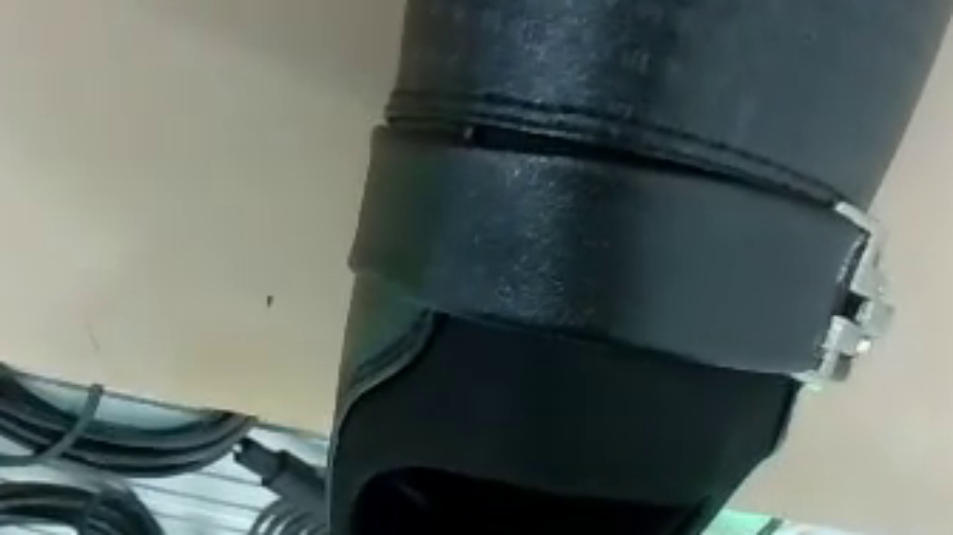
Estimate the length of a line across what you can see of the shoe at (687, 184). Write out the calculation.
Actual span ≈ 6.4 cm
Opposite edges: (381, 122), (864, 220)
Apparent span = √((864 − 381)² + (220 − 122)²) = 493 px
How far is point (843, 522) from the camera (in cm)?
30.3
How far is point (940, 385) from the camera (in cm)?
24.8
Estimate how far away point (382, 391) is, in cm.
13.4
